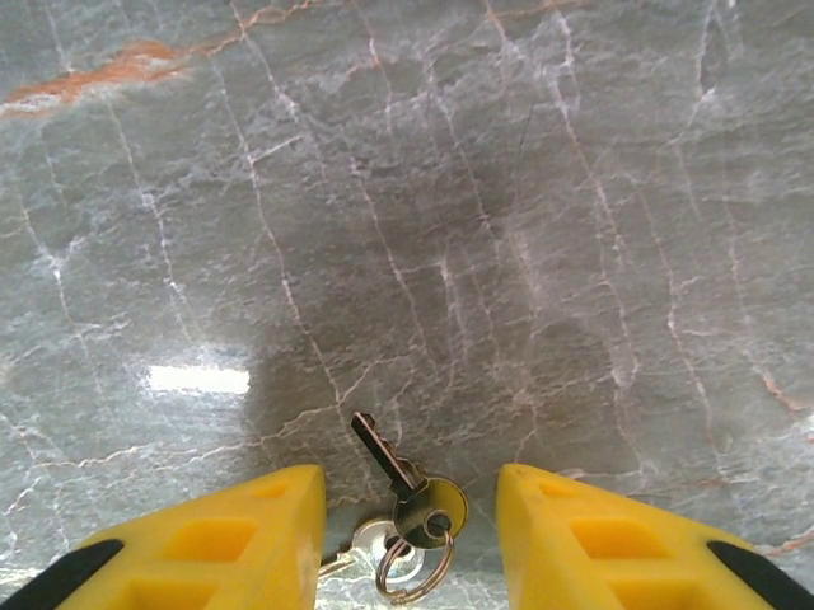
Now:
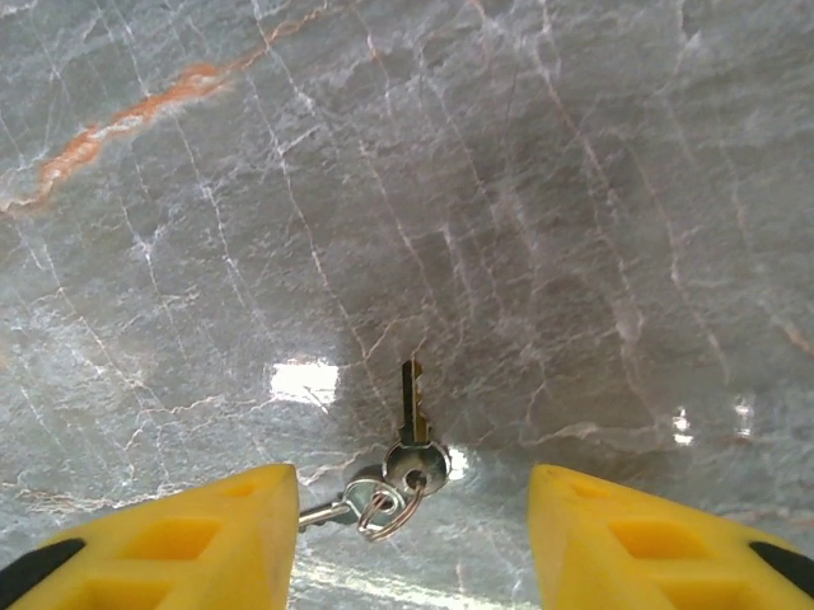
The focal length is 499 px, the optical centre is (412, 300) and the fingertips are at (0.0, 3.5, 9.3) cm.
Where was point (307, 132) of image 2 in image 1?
[286, 141]
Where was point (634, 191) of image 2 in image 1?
[640, 237]
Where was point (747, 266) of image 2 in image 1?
[736, 317]
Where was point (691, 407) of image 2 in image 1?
[674, 451]
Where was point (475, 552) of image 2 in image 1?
[446, 606]
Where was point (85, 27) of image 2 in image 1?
out of view
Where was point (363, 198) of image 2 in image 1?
[350, 223]
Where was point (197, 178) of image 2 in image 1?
[136, 182]
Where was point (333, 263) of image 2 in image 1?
[308, 294]
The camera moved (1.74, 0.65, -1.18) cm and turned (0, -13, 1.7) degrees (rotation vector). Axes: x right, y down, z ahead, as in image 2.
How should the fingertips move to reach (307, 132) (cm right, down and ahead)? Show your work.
In image 1: (286, 141)
Lens distortion: small
Corrected for the turn = (286, 141) rotated by (0, 13, -1.7) degrees = (397, 148)
Disparity in x = 397 − 307 = 90 px
Pixels from centre = 397 − 412 = -15 px
Depth = (focal length × move right − pixels from centre × move ahead) / disparity = (499 × 1.74 − (-15) × (-1.18)) / 90 = (868.26 − 17.7) / 90 = 850.56 / 90 = 9.5 cm
Right of the camera = (x − centre x) × depth / focal length = (307 − 412) × 9.5 / 499 = -2.0 cm
Down from the camera = (y − centre y) × depth / focal length = (132 − 300) × 9.5 / 499 = -3.2 cm
From the fingertips = (right, down, depth) − fingertips = (-2.0, -3.2, 9.5) − (0.0, 3.5, 9.3) = (-2.0, -6.7, 0.2) cm
If I closed now, would that point be between the fingertips? no
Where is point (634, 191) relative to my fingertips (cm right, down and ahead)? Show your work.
In image 1: (640, 237)
Lens distortion: small
Corrected for the turn = (640, 237) rotated by (0, 13, -1.7) degrees = (793, 218)
Disparity in x = 793 − 634 = 159 px
Pixels from centre = 793 − 412 = 381 px
Depth = (focal length × move right − pixels from centre × move ahead) / disparity = (499 × 1.74 − 381 × (-1.18)) / 159 = (868.26 − (-449.58)) / 159 = 1317.84 / 159 = 8.3 cm
Right of the camera = (x − centre x) × depth / focal length = (634 − 412) × 8.3 / 499 = 3.7 cm
Down from the camera = (y − centre y) × depth / focal length = (191 − 300) × 8.3 / 499 = -1.8 cm
From the fingertips = (right, down, depth) − fingertips = (3.7, -1.8, 8.3) − (0.0, 3.5, 9.3) = (3.7, -5.3, -1.0) cm
If I closed now, would that point be between the fingertips? no
